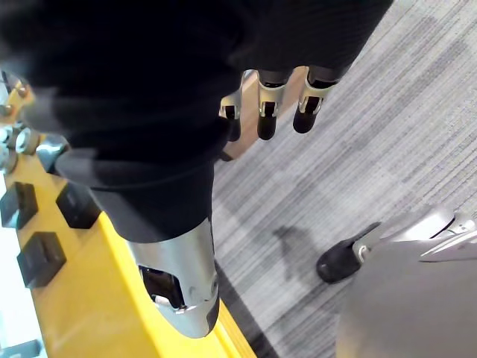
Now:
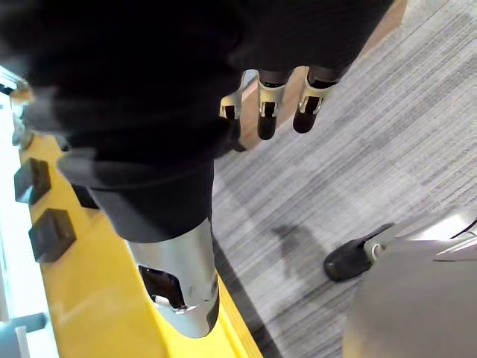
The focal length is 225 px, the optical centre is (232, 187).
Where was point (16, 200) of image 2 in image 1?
[3, 225]
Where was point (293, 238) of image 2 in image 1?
[284, 243]
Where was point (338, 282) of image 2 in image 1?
[332, 283]
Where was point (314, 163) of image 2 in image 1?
[299, 168]
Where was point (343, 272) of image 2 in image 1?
[336, 272]
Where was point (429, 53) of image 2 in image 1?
[399, 56]
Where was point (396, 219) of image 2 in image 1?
[382, 217]
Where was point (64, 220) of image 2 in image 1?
[53, 242]
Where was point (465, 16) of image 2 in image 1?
[429, 18]
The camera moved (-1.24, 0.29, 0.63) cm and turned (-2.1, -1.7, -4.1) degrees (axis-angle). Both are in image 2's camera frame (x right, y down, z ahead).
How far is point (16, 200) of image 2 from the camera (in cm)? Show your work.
Same point in image 1: (3, 225)
Lens distortion: small
Corrected for the turn = (3, 225) rotated by (2.1, 1.7, 4.1) degrees = (15, 200)
Shift in x = 15 − 16 = -1 px, too small to triangulate
Depth by eye ≈ 67.8 cm
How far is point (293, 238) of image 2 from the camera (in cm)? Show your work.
Same point in image 1: (284, 243)
Lens distortion: small
Corrected for the turn = (284, 243) rotated by (2.1, 1.7, 4.1) degrees = (287, 238)
Shift in x = 287 − 293 = -6 px, too small to triangulate
Depth by eye ≈ 59.2 cm
